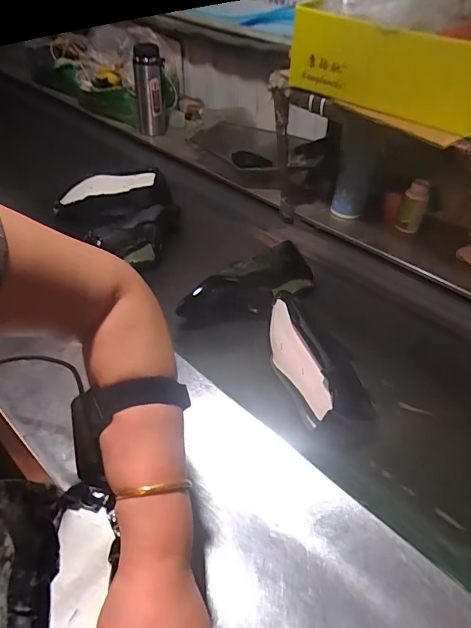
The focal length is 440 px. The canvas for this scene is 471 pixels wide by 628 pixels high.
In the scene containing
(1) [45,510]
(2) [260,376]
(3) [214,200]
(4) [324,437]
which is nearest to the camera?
(1) [45,510]

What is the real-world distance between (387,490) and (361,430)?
79 millimetres

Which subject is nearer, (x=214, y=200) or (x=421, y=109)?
(x=421, y=109)

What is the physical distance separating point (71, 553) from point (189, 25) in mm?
1107

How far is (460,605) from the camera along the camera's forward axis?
16.58 inches

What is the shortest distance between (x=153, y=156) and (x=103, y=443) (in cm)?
105.5

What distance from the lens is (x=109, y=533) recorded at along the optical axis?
33.0cm

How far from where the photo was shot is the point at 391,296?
33.30 inches

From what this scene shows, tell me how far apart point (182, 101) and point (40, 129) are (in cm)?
47.9

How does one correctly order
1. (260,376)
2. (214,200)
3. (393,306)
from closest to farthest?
(260,376)
(393,306)
(214,200)

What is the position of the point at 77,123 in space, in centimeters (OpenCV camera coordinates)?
(-47.0, -56.6, 131.6)

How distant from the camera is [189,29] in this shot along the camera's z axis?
104.0 cm

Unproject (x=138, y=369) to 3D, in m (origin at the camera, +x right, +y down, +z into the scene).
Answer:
(-0.075, 0.043, 0.344)

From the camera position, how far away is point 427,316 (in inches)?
32.05

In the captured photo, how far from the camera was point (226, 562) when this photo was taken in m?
0.453

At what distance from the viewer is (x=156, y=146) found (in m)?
1.232

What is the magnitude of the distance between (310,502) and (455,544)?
0.558ft

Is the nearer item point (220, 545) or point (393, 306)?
point (220, 545)

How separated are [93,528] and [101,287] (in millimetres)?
182

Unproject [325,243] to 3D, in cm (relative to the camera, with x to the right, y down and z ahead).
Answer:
(19.2, -15.1, 94.5)

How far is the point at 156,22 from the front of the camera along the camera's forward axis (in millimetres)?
1127

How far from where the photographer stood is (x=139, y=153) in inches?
49.49

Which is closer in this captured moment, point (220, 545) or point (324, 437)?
point (220, 545)
